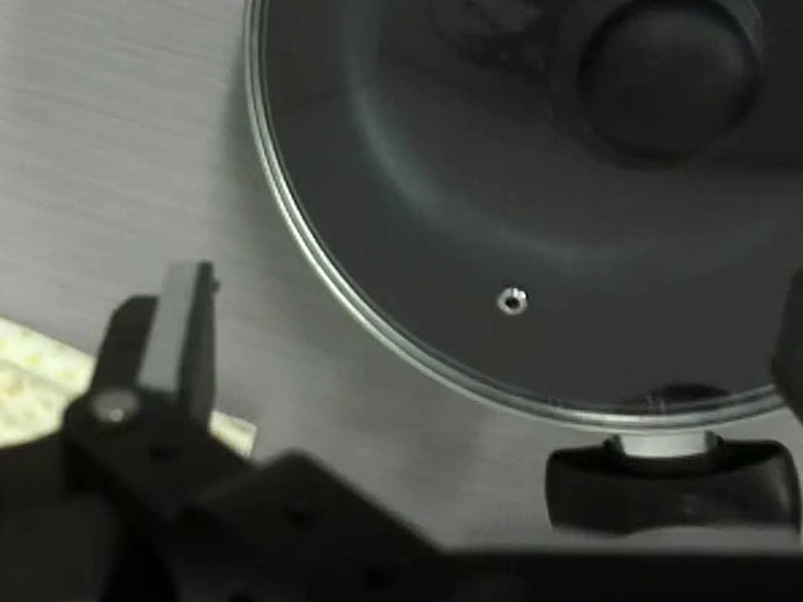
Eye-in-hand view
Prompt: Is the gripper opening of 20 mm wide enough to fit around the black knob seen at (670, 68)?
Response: No

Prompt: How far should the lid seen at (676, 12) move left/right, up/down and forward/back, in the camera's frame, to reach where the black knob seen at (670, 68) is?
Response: Left by 2 mm, then down by 15 mm, then back by 1 mm

